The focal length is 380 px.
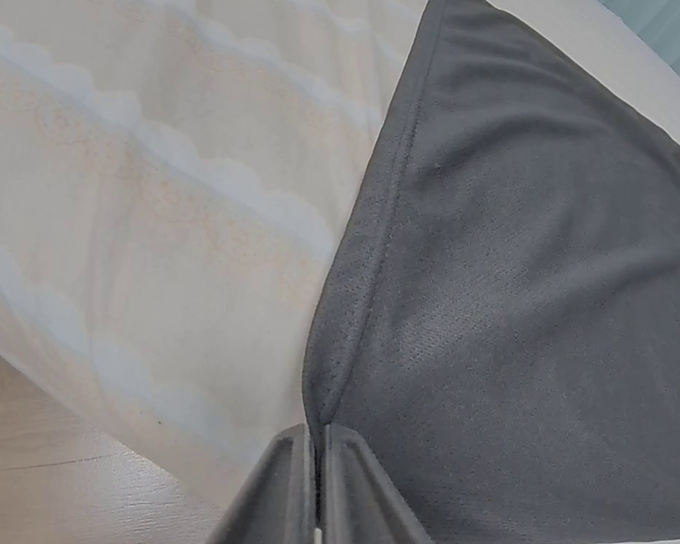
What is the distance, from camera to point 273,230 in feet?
0.442

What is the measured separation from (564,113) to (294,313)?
0.265 meters

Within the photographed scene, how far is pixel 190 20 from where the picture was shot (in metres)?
0.163

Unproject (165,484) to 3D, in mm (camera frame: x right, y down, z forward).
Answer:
(-220, 278, 424)

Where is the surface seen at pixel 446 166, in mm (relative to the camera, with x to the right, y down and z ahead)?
(53, -52, 181)

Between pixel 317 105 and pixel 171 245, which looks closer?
pixel 171 245

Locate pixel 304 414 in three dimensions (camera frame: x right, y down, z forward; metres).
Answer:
(-0.011, 0.046, 0.117)

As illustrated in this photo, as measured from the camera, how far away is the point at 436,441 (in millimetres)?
130

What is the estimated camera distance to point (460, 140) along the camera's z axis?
191 mm

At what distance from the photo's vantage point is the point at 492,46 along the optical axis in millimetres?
267

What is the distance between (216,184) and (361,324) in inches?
2.90

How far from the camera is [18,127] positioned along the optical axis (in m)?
0.111

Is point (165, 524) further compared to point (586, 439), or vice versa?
point (165, 524)

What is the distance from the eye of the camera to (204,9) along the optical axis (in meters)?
0.171

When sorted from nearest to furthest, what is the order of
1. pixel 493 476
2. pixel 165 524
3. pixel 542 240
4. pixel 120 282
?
1. pixel 120 282
2. pixel 493 476
3. pixel 542 240
4. pixel 165 524

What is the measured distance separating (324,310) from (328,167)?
0.208 ft

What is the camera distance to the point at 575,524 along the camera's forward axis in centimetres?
13.9

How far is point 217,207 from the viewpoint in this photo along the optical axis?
0.130 m

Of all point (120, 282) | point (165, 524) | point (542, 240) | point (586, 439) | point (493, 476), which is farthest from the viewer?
point (165, 524)

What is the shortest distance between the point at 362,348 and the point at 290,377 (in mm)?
27

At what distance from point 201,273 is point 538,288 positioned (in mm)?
151

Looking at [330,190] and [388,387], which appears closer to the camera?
[388,387]

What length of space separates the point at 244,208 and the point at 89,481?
1.550 feet
